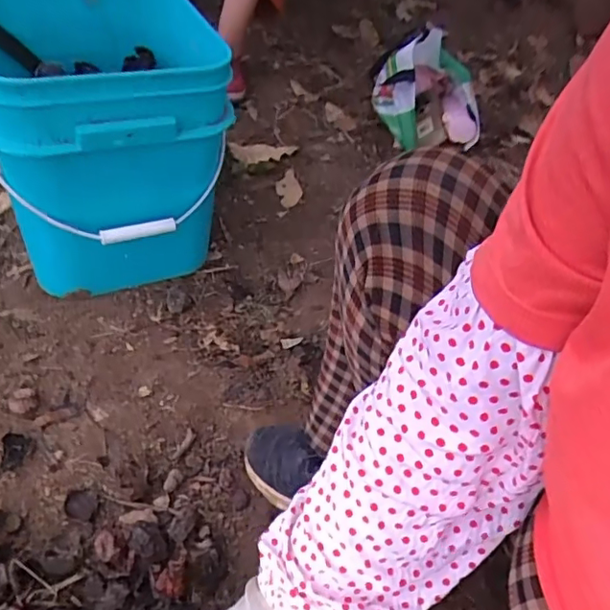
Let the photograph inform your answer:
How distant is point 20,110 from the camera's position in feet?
2.10

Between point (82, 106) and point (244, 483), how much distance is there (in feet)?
1.60

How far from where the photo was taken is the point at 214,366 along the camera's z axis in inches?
31.21

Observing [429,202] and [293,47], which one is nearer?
[429,202]

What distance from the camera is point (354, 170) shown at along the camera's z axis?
3.988 ft

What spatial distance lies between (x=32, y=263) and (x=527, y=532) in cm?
79.8

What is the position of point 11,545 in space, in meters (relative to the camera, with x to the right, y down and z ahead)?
(-0.312, 0.255, 0.592)

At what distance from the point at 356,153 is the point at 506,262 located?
1.08 metres

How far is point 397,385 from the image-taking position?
354mm

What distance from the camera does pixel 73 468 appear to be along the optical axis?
658 mm

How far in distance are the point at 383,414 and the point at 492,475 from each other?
0.257 feet

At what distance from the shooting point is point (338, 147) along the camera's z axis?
1337 mm

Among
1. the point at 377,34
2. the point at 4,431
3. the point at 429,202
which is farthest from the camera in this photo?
the point at 377,34

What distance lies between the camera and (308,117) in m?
1.50

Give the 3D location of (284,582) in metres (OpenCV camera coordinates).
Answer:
(-0.014, 0.194, 0.389)

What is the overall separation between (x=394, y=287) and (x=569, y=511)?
0.17 m

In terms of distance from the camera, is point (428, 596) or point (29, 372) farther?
point (29, 372)

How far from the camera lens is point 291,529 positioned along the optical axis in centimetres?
41.1

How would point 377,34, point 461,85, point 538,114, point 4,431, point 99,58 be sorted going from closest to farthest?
point 4,431, point 99,58, point 461,85, point 538,114, point 377,34

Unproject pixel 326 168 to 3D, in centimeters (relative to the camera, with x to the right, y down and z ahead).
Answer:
(4.8, -30.3, 123.2)

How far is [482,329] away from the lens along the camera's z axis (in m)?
0.30

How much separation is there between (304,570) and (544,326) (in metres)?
0.24
